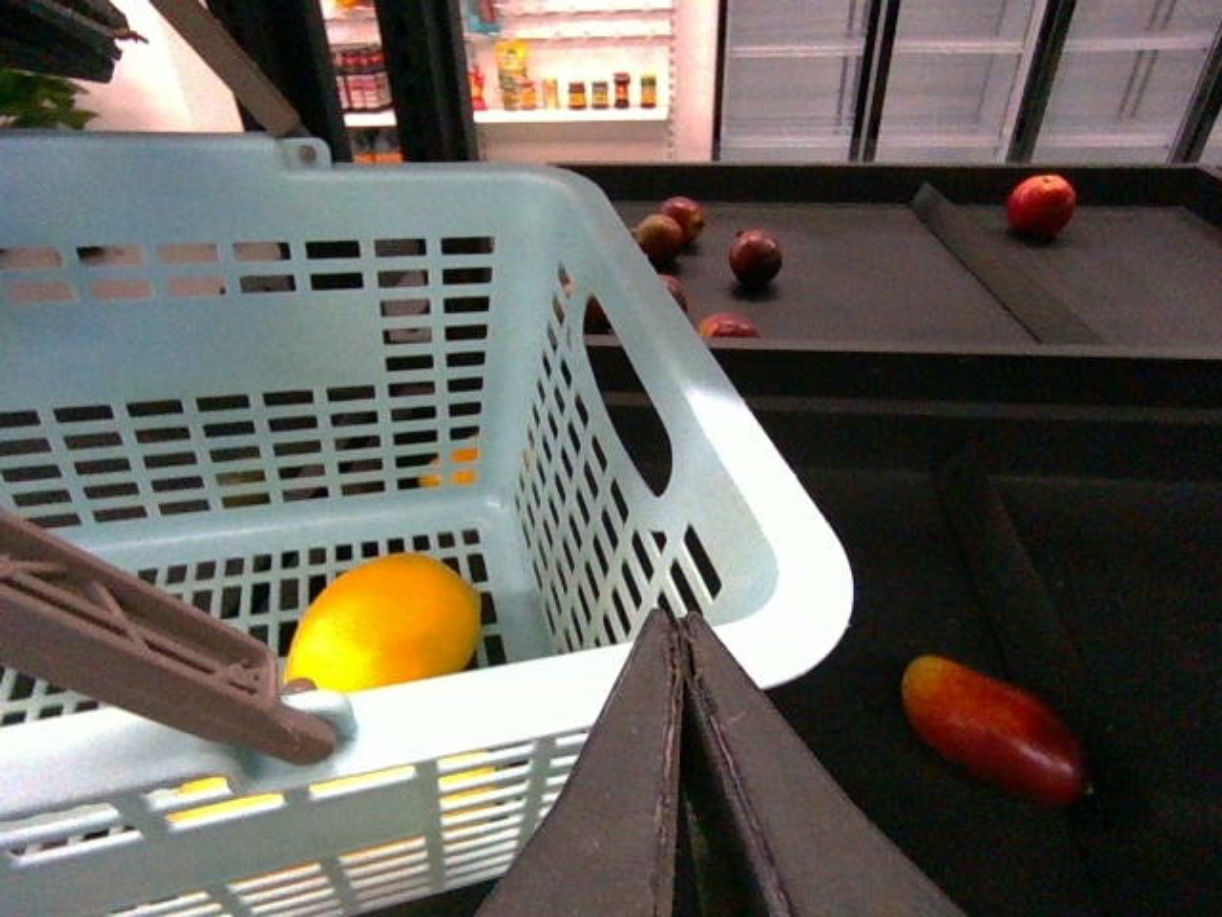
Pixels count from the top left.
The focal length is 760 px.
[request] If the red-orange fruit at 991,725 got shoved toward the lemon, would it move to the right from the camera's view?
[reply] No.
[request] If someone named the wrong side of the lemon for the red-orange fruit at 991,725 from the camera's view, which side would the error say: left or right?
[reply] Left.
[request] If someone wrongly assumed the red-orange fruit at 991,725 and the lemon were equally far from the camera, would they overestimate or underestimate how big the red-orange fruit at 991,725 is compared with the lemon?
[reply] Underestimate.
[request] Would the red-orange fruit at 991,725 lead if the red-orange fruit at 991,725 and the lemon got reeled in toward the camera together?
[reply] No.
